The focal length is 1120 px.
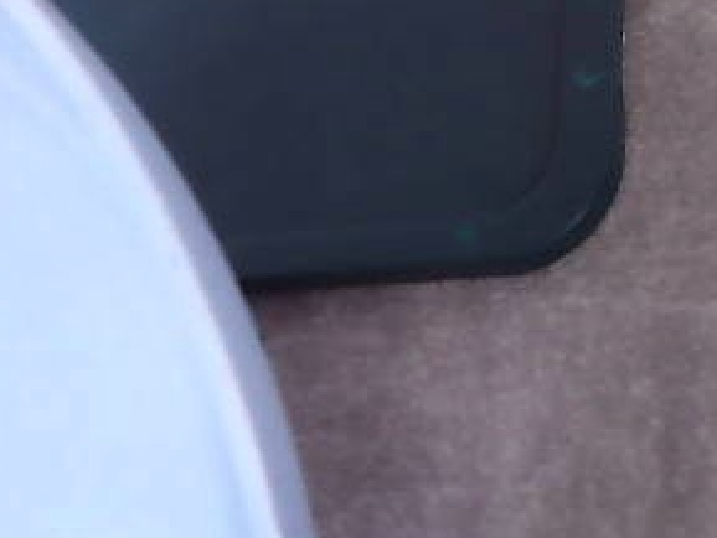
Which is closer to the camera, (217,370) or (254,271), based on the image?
(217,370)

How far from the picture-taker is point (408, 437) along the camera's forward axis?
9.49 inches

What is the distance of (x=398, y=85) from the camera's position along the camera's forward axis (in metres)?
0.267

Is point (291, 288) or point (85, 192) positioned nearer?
point (85, 192)

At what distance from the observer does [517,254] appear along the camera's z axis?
0.238 meters

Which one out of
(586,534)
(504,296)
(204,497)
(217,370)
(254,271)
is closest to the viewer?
(217,370)

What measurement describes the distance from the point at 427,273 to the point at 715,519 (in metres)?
0.079

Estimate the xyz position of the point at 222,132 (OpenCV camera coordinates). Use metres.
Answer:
(-0.034, -0.034, 0.284)

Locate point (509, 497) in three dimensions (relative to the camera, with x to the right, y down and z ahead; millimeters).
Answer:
(31, 47, 227)

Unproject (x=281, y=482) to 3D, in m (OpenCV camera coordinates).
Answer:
(-0.007, 0.019, 0.097)

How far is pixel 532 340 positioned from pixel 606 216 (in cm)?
3.0

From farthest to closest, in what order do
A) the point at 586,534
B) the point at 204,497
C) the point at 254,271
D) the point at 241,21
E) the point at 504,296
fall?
the point at 241,21, the point at 254,271, the point at 504,296, the point at 586,534, the point at 204,497

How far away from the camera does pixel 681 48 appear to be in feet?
0.803

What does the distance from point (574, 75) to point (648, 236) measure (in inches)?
1.50

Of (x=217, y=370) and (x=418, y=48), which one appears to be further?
(x=418, y=48)

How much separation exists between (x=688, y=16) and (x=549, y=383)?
0.271ft

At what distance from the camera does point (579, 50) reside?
24.6cm

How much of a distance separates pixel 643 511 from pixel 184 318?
14.4 centimetres

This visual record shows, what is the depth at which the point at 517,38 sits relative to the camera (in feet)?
0.844

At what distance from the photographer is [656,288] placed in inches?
9.03

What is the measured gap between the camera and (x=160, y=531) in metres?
0.137

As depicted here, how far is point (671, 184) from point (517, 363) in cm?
4.8

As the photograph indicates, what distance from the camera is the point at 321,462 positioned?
0.248m
